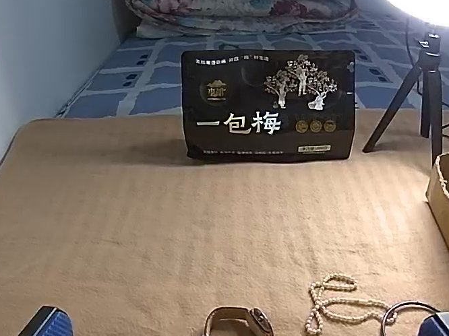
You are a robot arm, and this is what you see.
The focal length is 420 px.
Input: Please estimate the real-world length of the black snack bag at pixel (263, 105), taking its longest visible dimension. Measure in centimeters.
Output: 23.3 centimeters
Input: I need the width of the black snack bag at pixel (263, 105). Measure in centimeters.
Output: 15.0 centimeters
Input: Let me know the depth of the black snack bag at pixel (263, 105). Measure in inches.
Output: 21.4 inches
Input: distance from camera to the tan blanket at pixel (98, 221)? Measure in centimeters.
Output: 47.5 centimeters
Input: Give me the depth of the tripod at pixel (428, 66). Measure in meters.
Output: 0.506 meters
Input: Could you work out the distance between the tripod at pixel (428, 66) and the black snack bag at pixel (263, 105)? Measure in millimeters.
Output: 234 millimeters
